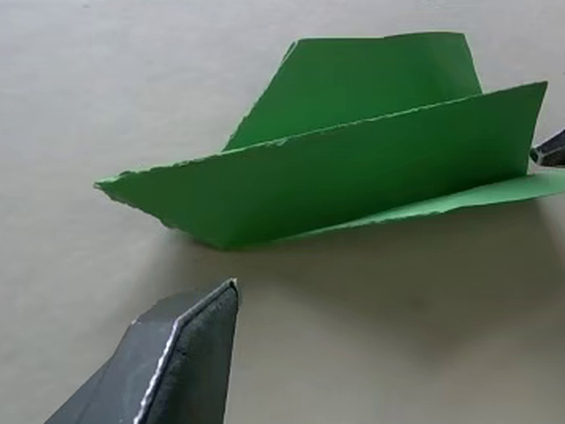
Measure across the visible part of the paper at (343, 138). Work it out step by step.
Physical span: about 5.7 cm
Endpoints: (327, 41), (358, 224)
Span in pixels = sqrt((358 - 327)^2 + (224 - 41)^2) = 186 px
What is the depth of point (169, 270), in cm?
16.2
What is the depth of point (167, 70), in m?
0.20
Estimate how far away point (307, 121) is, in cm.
19.0
